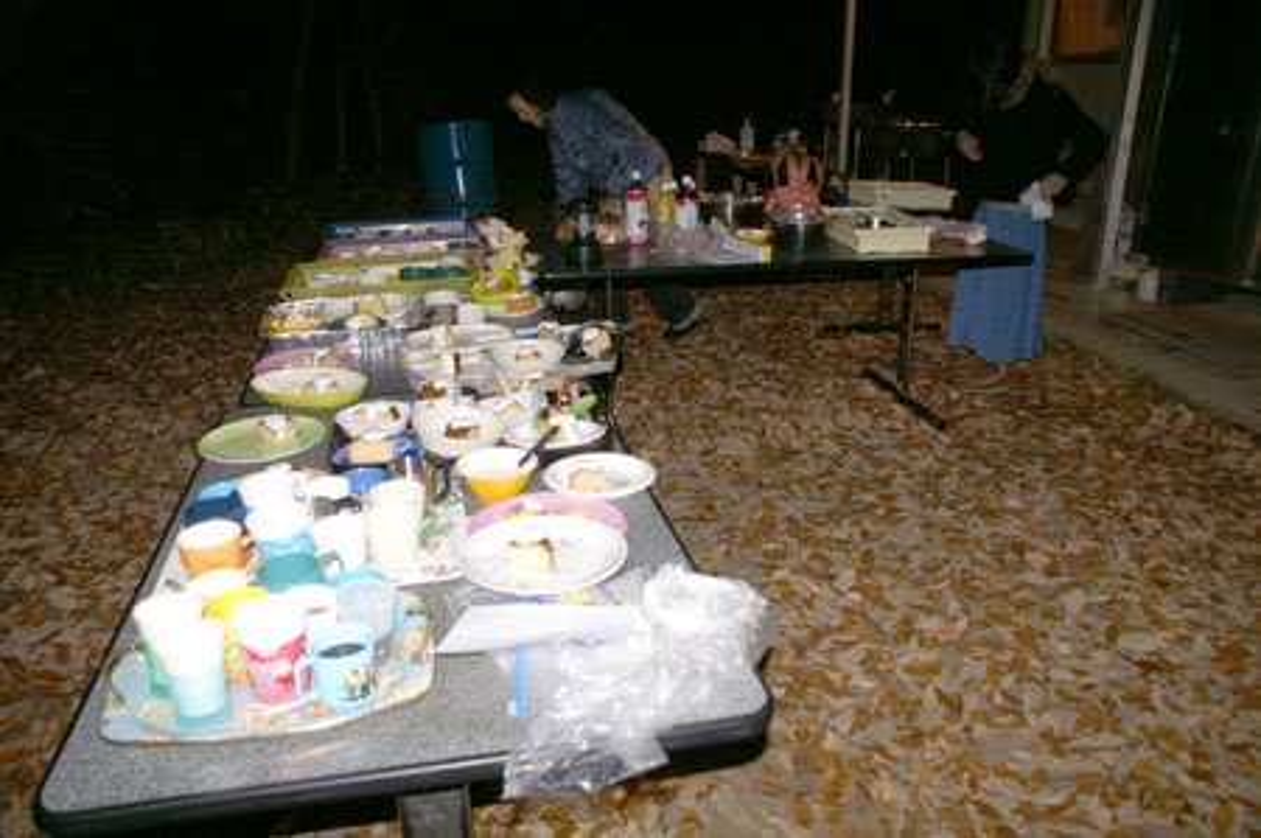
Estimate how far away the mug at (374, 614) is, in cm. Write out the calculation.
Edge pixels: (334, 586), (395, 651)
Actual size ≈ 11.5 cm
Size in the image = √((395 − 334)² + (651 − 586)²) = 89 px
Focal length ≈ 940 px
Distance from the camera = focal length × actual size ÷ size in the image = 940 × 11.5 ÷ 89 = 121.5 cm
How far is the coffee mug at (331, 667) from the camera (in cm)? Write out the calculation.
Edge pixels: (337, 622), (337, 713)
Actual size ≈ 10.4 cm
Size in the image = 713 − 622 = 91 px
Distance from the camera = focal length × actual size ÷ size in the image = 940 × 10.4 ÷ 91 = 107.4 cm
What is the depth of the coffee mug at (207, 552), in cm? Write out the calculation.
Edge pixels: (178, 553), (246, 539)
Actual size ≈ 10.3 cm
Size in the image = √((246 − 178)² + (553 − 539)²) = 69 px
Distance from the camera = focal length × actual size ÷ size in the image = 940 × 10.3 ÷ 69 = 140.3 cm
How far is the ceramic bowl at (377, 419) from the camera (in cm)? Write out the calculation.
Edge pixels: (334, 421), (410, 417)
Actual size ≈ 14.9 cm
Size in the image = √((410 − 334)² + (421 − 417)²) = 76 px
Distance from the camera = focal length × actual size ÷ size in the image = 940 × 14.9 ÷ 76 = 184.3 cm
